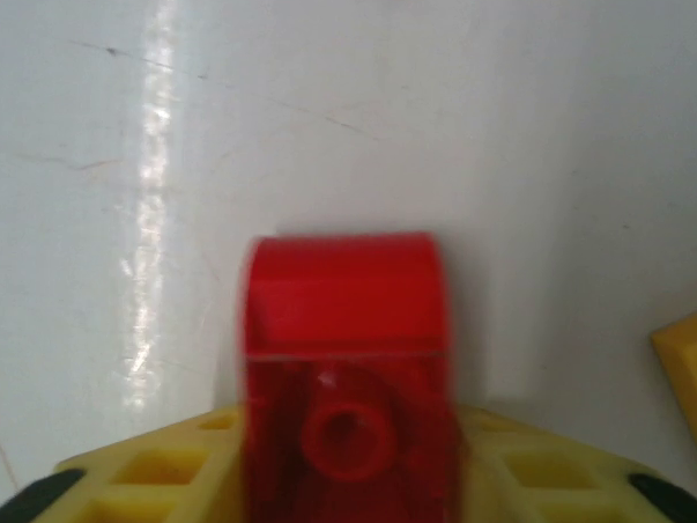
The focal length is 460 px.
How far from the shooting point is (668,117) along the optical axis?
83mm

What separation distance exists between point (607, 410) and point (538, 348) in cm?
2.0

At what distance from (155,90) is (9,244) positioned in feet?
0.142

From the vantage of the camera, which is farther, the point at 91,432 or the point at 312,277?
the point at 91,432

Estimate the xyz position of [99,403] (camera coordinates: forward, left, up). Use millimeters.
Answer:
(95, 52, -30)

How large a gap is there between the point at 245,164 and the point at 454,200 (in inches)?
1.60

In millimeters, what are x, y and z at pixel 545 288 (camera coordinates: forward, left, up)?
(88, -38, -5)

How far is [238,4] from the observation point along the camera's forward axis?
3.25 inches

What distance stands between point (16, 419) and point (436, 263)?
0.310 feet

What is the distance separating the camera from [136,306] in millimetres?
92

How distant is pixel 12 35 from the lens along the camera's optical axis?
0.085m

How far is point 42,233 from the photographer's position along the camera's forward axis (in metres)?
0.090

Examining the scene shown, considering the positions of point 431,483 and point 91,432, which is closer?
point 431,483

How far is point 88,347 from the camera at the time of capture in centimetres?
9.3

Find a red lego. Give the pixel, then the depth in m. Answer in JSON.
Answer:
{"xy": [345, 318], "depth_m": 0.070}

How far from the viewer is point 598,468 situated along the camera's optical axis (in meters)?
0.065

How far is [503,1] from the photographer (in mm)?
81
